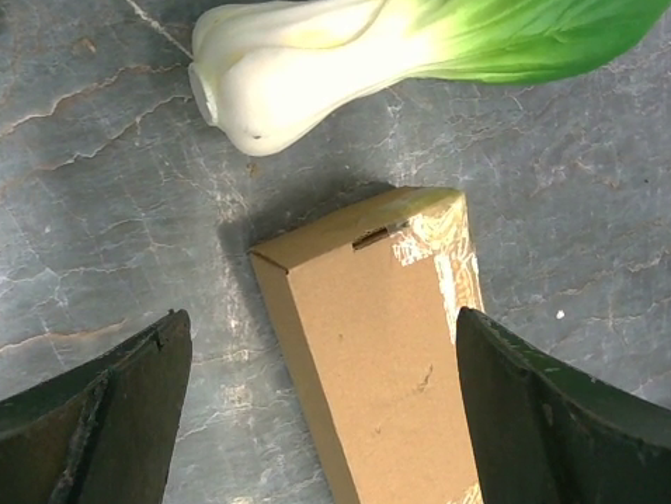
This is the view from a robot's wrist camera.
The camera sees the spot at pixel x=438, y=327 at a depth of 263 millimeters.
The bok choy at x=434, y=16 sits 221 millimeters from the camera.
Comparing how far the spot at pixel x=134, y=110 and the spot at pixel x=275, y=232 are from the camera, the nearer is the spot at pixel x=134, y=110.
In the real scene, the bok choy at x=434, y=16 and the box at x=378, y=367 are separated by 152 millimeters, point to point.
